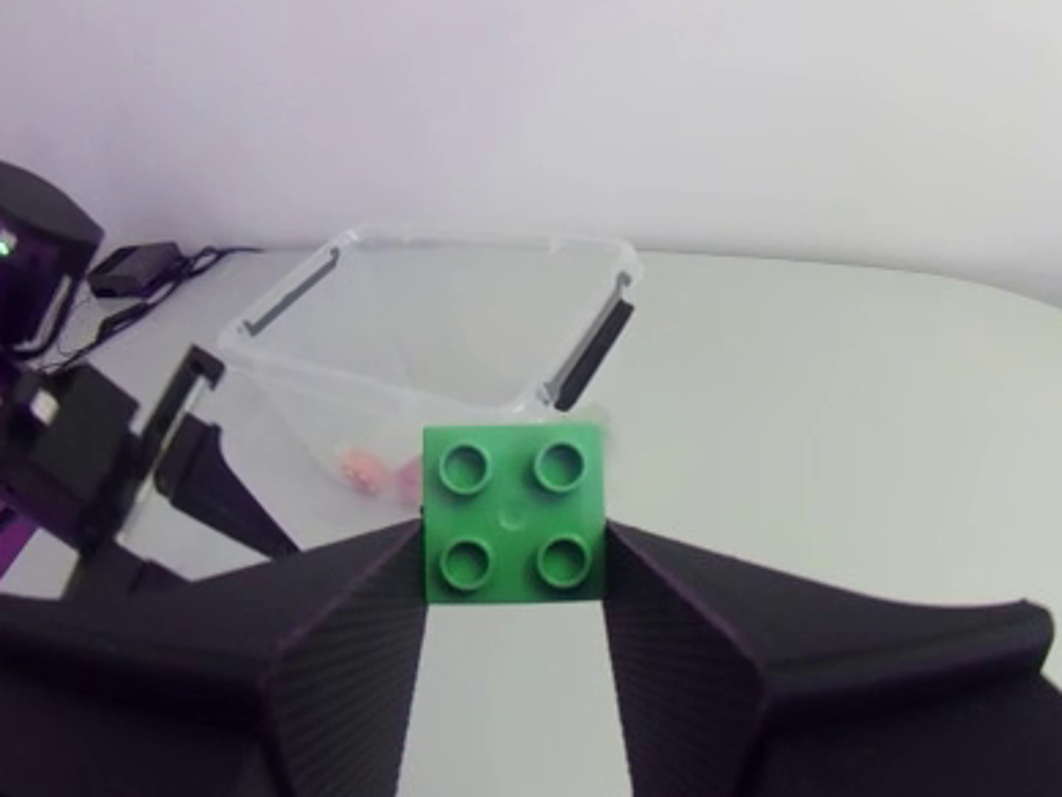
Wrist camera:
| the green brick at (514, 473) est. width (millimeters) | 32 |
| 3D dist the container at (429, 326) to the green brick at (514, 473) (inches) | 18.5 |
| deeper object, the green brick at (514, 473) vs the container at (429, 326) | container |
